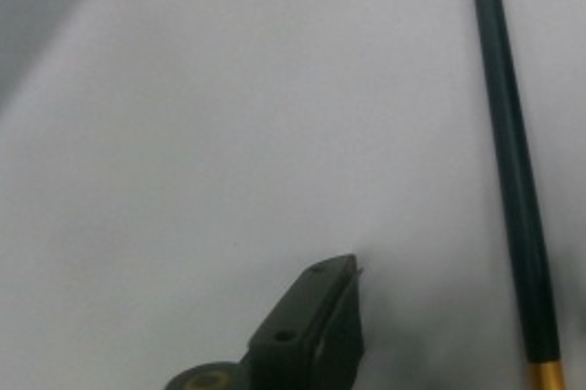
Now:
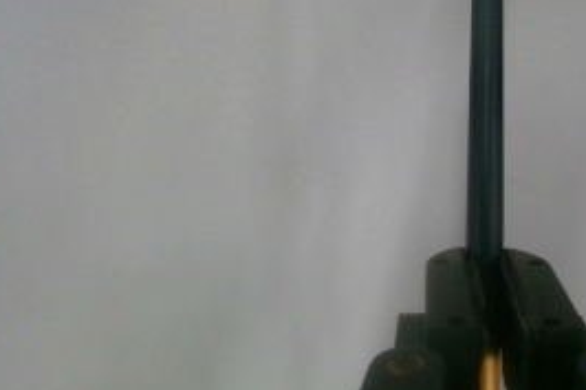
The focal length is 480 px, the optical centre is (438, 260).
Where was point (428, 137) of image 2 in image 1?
out of view
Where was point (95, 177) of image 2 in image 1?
out of view
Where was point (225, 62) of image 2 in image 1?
out of view
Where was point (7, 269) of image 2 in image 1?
out of view
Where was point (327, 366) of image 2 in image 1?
out of view
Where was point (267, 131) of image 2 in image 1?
out of view
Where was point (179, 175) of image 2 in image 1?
out of view
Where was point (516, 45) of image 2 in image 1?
out of view
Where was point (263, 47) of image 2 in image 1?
out of view
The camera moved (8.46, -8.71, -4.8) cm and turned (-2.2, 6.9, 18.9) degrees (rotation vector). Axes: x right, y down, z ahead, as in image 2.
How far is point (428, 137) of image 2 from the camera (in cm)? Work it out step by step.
In image 1: out of view, so can't triangulate
Estimated depth ~ 17.7 cm
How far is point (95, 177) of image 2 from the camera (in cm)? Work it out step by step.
In image 1: out of view, so can't triangulate
Estimated depth ~ 15.5 cm
